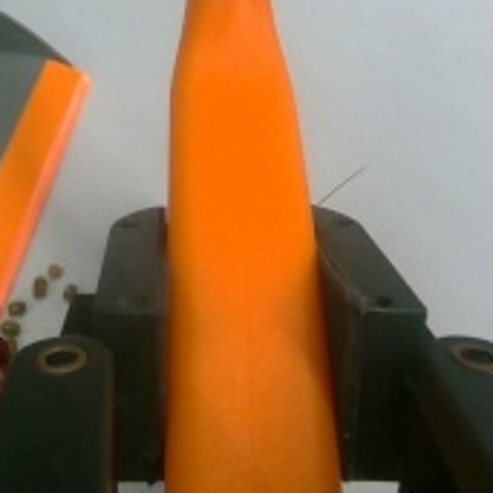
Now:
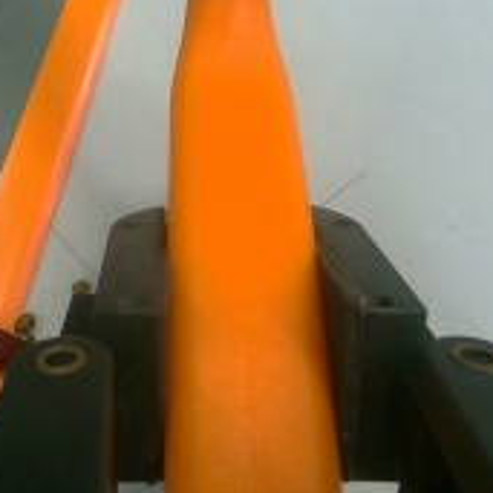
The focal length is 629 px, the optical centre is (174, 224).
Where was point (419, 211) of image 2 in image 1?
hidden
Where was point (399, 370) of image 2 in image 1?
on the gripper
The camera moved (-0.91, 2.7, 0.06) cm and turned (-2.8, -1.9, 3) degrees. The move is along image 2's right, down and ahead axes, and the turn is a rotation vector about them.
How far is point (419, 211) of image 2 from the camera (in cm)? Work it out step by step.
Same point in image 1: hidden, so can't triangulate
Depth by eye ≈ 18.4 cm
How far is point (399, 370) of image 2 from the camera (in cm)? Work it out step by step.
Same point in image 1: it moves with the camera, so can't triangulate
Depth by eye ≈ 7.6 cm
